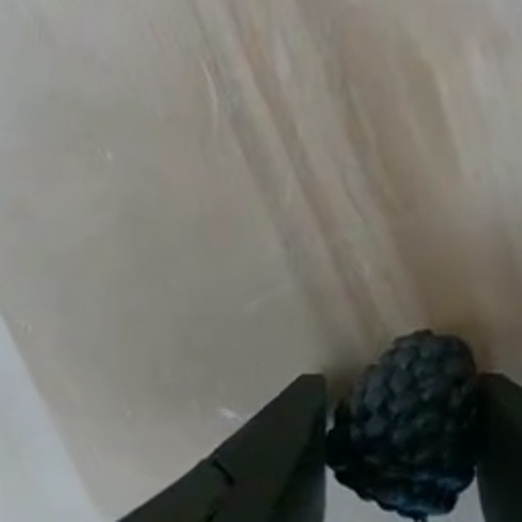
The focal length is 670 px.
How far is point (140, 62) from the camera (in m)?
0.100
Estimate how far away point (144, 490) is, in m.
0.115
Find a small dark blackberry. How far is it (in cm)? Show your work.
Position in the image: (405, 424)
Edges: (375, 502), (458, 337)
Size in pixels = √((458 − 375)² + (502 − 337)²) = 185 px
Actual size ≈ 2.8 cm
Distance = focal length × actual size ÷ size in pixels = 670 × 2.8 ÷ 185 = 10.1 cm
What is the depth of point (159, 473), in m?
0.115
